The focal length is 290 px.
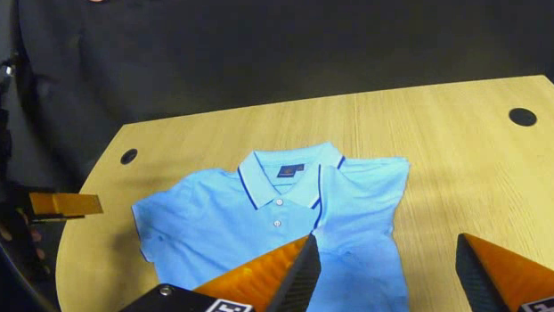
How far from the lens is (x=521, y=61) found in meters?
0.349

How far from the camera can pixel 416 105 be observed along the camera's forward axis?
443 millimetres

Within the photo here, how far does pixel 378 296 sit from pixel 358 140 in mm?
270

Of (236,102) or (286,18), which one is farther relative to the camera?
(236,102)

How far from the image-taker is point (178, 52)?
0.516 meters

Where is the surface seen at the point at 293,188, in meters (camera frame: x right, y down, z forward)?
(0.021, 0.049, 0.381)

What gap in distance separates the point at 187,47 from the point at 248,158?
271 millimetres

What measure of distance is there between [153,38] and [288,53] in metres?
0.291

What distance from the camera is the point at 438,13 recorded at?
13.00 inches

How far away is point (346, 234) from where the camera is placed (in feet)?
0.961

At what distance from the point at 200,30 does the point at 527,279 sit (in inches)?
21.80

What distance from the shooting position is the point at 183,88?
59.8cm

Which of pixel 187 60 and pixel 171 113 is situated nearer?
pixel 187 60

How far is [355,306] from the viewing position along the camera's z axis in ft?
0.784

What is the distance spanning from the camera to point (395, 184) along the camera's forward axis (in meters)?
0.329

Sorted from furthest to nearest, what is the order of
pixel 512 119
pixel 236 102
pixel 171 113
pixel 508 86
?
pixel 171 113
pixel 236 102
pixel 508 86
pixel 512 119

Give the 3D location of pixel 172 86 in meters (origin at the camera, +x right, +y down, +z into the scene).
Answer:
(-0.248, -0.160, 0.600)

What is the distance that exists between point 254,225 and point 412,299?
0.218 meters

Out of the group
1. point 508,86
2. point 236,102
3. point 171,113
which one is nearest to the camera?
point 508,86

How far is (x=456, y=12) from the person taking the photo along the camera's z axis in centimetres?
31.6

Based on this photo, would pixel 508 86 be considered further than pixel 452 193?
Yes

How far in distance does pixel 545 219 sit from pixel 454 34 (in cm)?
35.6

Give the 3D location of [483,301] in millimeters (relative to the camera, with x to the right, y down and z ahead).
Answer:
(73, 72, 79)
